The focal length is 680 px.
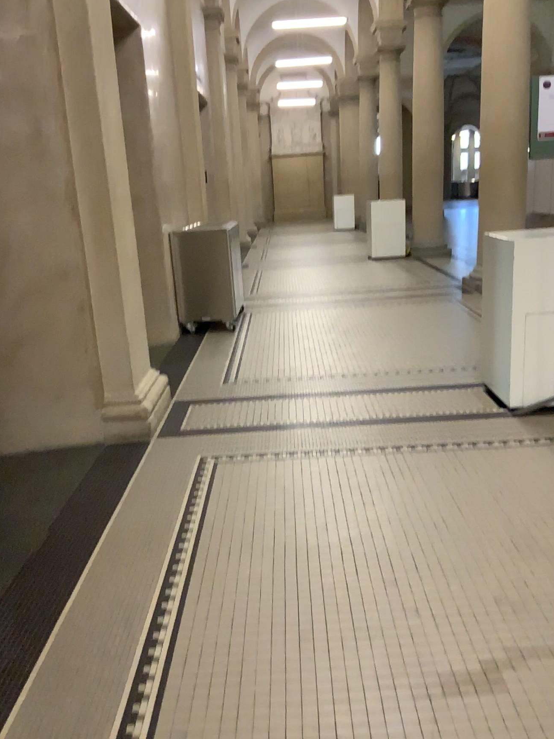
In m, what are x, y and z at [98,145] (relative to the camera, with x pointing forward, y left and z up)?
(3.64, 0.95, 1.19)

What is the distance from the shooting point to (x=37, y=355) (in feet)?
12.3

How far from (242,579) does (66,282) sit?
203cm

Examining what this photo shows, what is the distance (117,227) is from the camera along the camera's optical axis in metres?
3.84

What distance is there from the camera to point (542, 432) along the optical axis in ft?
12.2

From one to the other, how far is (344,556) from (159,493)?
1.05 m

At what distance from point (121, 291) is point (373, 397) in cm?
173

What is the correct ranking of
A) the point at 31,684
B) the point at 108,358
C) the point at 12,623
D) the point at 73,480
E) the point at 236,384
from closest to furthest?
the point at 31,684
the point at 12,623
the point at 73,480
the point at 108,358
the point at 236,384

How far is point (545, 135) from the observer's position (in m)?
3.47

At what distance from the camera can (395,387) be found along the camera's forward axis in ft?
15.1

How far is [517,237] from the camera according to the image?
3.80 meters

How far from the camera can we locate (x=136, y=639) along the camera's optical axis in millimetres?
2182

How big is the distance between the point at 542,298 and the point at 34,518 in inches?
113

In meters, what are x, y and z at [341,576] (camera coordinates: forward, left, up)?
(2.46, -0.23, -0.74)

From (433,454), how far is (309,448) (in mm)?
659

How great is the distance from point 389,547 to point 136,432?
6.28ft

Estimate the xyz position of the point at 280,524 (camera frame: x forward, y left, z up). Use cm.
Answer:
(286, -2, -65)

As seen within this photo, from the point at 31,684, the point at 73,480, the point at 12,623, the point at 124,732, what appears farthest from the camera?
the point at 73,480

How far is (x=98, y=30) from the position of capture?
3534 mm

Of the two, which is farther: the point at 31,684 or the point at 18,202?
the point at 18,202

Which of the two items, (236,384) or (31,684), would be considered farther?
(236,384)

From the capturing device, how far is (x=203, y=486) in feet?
10.7

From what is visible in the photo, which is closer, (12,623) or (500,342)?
(12,623)
